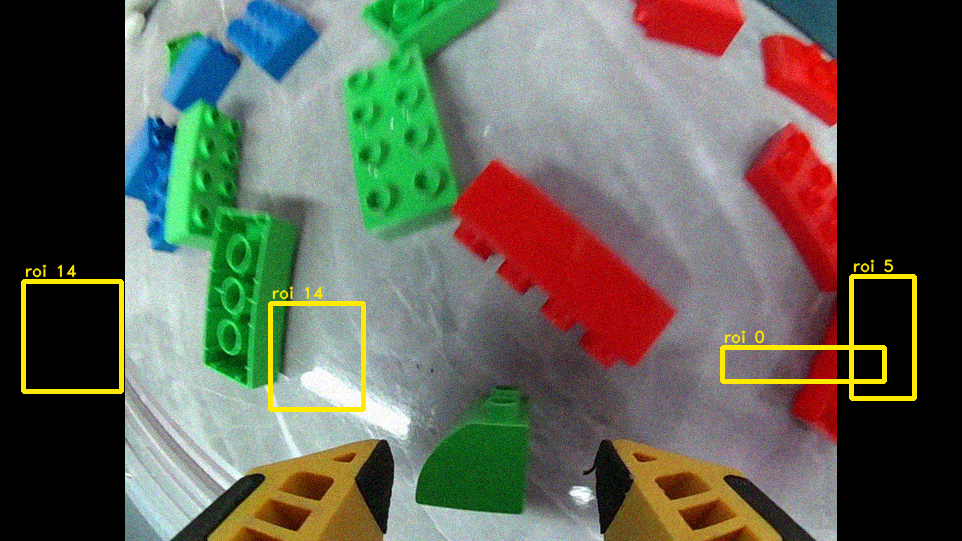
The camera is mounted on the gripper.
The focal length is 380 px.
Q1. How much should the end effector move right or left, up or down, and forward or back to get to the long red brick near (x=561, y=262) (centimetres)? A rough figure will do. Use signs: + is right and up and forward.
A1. [2, 4, 3]

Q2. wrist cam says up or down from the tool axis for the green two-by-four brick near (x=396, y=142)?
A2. up

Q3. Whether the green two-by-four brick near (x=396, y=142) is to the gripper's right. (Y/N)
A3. N

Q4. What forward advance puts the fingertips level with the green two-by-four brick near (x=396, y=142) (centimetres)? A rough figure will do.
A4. 6

